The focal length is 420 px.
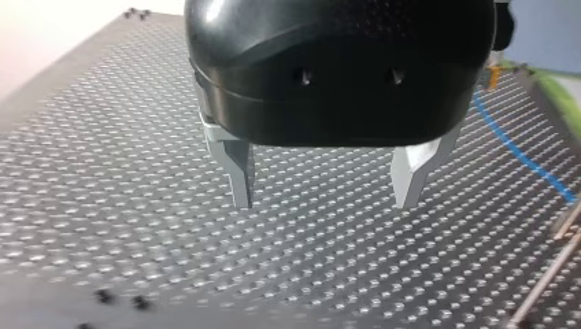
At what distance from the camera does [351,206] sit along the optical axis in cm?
45.0

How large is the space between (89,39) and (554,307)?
30.26 inches

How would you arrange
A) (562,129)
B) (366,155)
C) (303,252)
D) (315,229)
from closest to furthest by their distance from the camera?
(303,252), (315,229), (366,155), (562,129)

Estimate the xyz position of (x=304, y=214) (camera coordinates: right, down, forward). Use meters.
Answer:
(0.010, 0.038, 0.431)

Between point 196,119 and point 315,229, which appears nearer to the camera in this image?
point 315,229

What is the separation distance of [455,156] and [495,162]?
0.170ft

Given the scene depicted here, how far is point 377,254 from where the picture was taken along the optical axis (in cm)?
39.7

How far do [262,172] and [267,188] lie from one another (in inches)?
1.17

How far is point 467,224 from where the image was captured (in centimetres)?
44.4

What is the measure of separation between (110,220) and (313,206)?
20.1cm

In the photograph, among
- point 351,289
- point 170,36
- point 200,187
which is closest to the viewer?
point 351,289

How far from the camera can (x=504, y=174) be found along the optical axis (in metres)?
0.525

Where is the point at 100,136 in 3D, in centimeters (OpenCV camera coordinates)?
(-23.4, -4.9, 50.2)

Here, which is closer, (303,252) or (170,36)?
(303,252)

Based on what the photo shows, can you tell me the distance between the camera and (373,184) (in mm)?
483

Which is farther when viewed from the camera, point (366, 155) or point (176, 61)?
point (176, 61)

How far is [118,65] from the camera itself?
65.5 cm

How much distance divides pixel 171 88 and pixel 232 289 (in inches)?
14.58

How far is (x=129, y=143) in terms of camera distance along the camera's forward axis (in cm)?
49.8

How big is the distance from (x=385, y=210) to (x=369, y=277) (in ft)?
0.326

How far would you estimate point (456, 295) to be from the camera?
36.9 centimetres

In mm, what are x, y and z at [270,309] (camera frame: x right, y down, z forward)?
(-20, 107, 339)

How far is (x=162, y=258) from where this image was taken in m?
0.370
